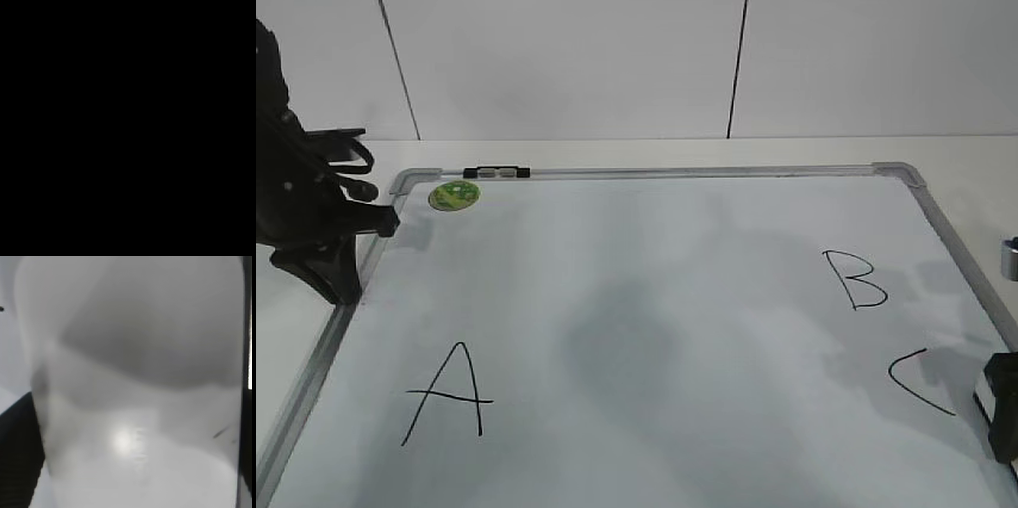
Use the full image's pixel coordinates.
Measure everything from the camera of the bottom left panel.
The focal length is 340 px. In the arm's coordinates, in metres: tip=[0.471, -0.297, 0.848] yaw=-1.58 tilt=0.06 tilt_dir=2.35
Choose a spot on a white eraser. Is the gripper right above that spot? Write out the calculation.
White eraser: at (134, 325)
Where the gripper would land: (139, 411)
Error right in the picture ≈ -0.001 m
Error up in the picture ≈ 0.040 m
Picture right, in the arm's axes = (cos(yaw), sin(yaw)) = (cos(-1.58), sin(-1.58)) = (-0.009, -1.000)
Picture up, in the arm's axes = (-sin(yaw), cos(yaw)) = (1.000, -0.009)
Move = error right × picture right + error up × picture up = -0.001 × (-0.009, -1.000) + 0.040 × (1.000, -0.009) = (0.040, 0.001) m
Goal = tip + move = (0.471, -0.297) + (0.040, 0.001) = (0.511, -0.296) m
Distance to move = √(0.040² + 0.001²) = 0.040 m
Lined up (within 0.02 m)? 0.040 ≥ 0.02, so no
